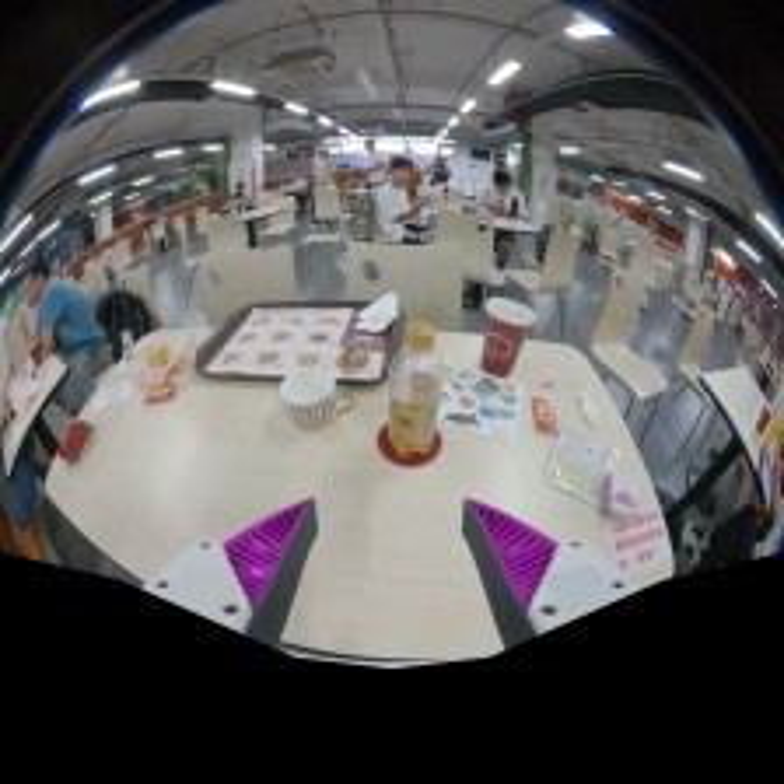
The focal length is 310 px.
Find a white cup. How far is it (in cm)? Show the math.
Position in the image: (313, 397)
Edges: (293, 419), (332, 379)
Apparent span = sqrt((332 - 293)^2 + (419 - 379)^2) = 56 px
True span ≈ 8.0 cm
Depth = focal length * true span / apparent span = 310 * 8.0 / 56 = 44.3 cm
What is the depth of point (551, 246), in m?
1.488
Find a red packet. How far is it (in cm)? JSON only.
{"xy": [544, 421], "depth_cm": 46.0}
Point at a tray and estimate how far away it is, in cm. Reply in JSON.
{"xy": [393, 337], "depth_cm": 57.7}
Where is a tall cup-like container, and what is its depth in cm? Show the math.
Position in the image: (418, 369)
Edges: (390, 390), (439, 390)
Apparent span = 439 - 390 = 49 px
True span ≈ 5.4 cm
Depth = focal length * true span / apparent span = 310 * 5.4 / 49 = 34.2 cm
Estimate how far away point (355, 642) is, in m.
0.223
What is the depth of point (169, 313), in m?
2.492
